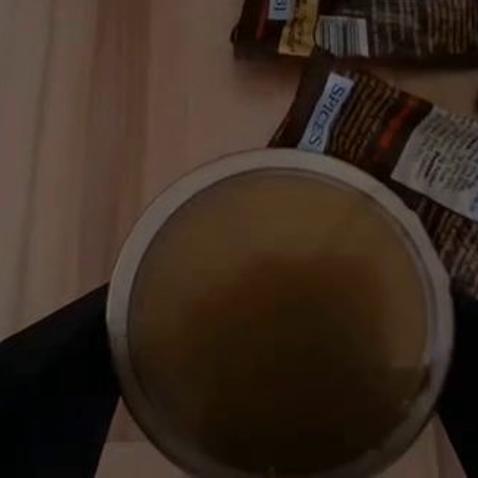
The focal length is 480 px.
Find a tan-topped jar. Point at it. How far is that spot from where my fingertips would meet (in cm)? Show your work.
Where the fingertips would meet: pixel (274, 301), depth ≈ 11.0 cm
Tan-topped jar: pixel (280, 314), depth ≈ 8.5 cm
Forward = object depth − fingertip depth = 8.5 − 11.0 = -2.5 cm
Right of the fingertips ≈ -0.1 cm
Down from the fingertips ≈ -0.2 cm
Straight-line distance = √(forward² + right² + down²) = √((-2.5)² + (-0.1)² + (-0.2)²) = 2.5 cm
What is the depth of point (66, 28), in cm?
23.0
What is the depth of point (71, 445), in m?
0.072
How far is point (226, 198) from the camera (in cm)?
8.7
